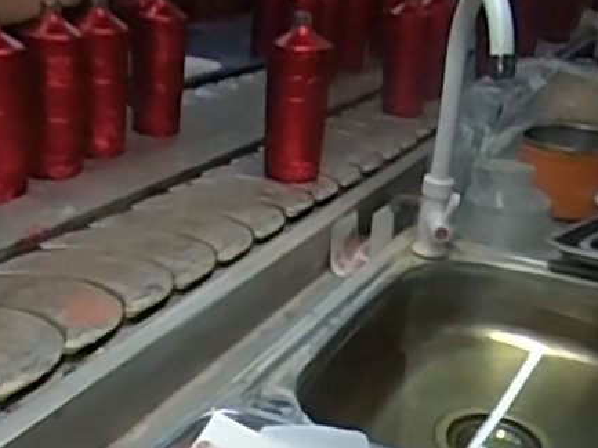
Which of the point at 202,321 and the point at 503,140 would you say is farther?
the point at 503,140

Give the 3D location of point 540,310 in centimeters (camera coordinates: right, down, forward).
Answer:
(28.8, 10.3, 102.8)

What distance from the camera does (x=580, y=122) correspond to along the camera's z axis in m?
1.332

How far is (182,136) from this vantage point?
4.710ft

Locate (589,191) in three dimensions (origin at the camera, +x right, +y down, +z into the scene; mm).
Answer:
(379, -42, 1128)

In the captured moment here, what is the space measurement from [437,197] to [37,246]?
0.448m

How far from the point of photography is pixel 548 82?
4.207ft

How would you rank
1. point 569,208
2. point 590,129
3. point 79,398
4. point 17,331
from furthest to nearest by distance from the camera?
point 590,129, point 569,208, point 17,331, point 79,398

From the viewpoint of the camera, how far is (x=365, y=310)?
876 mm

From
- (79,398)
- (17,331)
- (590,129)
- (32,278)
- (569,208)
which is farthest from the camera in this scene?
(590,129)

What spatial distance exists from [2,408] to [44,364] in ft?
0.189

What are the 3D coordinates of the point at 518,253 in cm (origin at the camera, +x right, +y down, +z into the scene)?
(25.6, 3.5, 100.6)

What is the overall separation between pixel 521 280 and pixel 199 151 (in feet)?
2.083

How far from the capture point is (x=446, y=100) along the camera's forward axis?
0.947 meters

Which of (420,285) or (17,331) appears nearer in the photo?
(17,331)

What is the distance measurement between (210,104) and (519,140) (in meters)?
0.601

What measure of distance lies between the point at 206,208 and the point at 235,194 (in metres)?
0.075

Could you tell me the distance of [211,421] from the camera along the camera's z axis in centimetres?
63.3

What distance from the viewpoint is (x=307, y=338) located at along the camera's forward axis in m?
0.797

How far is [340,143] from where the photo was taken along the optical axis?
1.342 m

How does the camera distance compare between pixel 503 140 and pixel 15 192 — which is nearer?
pixel 15 192

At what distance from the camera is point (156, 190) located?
1098 mm

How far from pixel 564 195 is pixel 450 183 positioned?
0.224m
